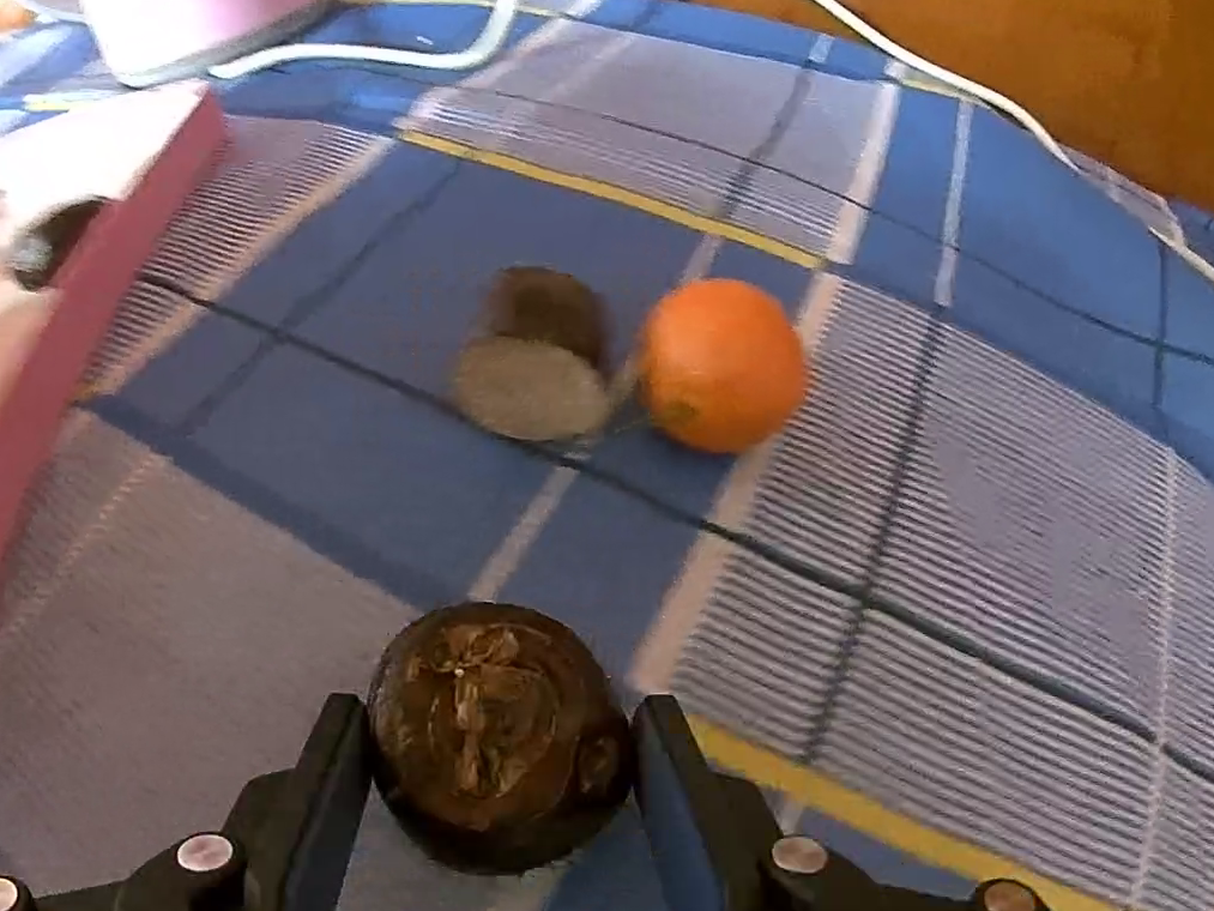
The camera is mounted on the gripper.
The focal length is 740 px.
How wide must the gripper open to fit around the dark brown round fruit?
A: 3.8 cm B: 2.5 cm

A

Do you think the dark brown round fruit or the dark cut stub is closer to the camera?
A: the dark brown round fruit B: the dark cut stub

A

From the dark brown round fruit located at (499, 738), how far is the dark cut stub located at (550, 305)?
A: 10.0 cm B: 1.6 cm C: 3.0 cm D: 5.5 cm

A

